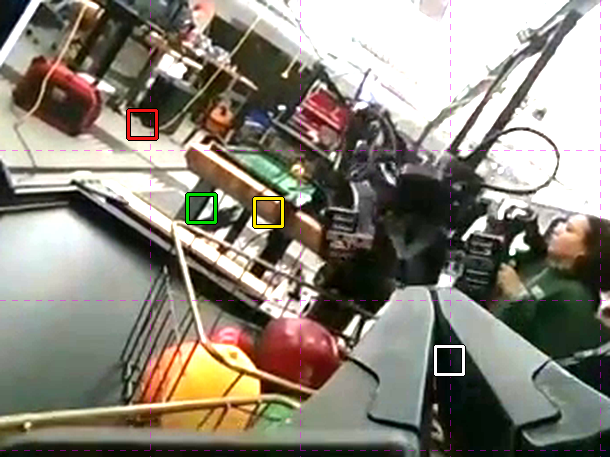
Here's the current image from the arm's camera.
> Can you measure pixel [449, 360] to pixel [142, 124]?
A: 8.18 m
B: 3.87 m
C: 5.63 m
C
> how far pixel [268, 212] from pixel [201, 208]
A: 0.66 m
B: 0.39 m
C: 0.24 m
C
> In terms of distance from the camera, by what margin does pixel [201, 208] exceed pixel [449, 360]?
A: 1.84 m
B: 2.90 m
A
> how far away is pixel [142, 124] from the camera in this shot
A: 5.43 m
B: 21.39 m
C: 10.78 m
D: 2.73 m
A
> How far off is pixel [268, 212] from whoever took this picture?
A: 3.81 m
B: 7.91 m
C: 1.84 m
C
